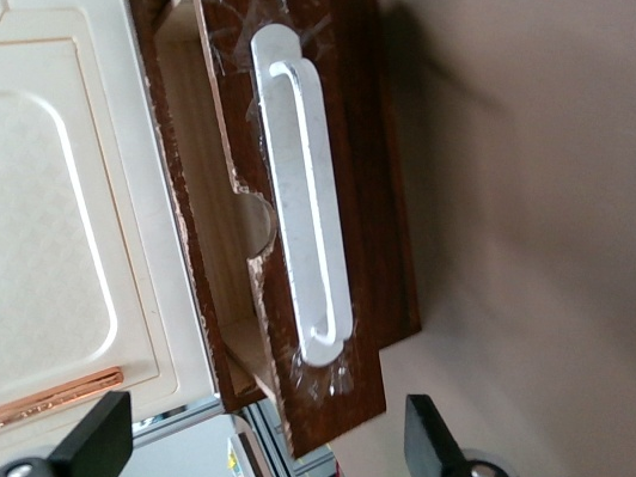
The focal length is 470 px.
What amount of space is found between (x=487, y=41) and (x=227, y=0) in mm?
179

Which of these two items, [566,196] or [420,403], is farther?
[566,196]

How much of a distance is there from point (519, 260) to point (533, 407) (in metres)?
0.123

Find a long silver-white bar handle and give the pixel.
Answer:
(303, 199)

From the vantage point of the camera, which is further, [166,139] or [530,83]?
[166,139]

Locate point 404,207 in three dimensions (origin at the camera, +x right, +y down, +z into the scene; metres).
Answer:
(0.081, -0.030, 0.442)

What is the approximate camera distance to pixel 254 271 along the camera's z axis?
0.285m

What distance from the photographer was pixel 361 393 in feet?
1.112

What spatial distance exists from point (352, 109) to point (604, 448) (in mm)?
313

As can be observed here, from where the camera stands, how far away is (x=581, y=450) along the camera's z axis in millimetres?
344

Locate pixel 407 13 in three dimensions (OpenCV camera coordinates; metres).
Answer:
(0.072, -0.182, 0.372)

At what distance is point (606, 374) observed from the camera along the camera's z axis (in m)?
0.308

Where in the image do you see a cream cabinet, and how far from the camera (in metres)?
[19,222], 0.314 metres

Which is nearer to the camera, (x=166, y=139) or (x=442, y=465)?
(x=442, y=465)

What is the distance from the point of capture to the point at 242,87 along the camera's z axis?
10.04 inches

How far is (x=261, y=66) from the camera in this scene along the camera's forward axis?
25.1cm

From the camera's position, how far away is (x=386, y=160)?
0.424 metres

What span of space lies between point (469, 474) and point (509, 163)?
0.868ft

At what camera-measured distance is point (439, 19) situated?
1.133 ft
